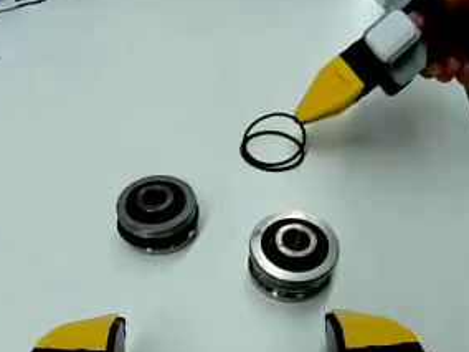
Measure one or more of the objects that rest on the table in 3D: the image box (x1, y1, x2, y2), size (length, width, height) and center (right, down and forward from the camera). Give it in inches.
1. dark metal bearing: [249, 212, 339, 301], [1.5, 1.5, 0.8], [1.1, 1.5, 6.3] in
2. dark metal bearing: [116, 175, 200, 253], [1.6, 1.4, 0.8], [-1.5, 0.9, 7.0] in

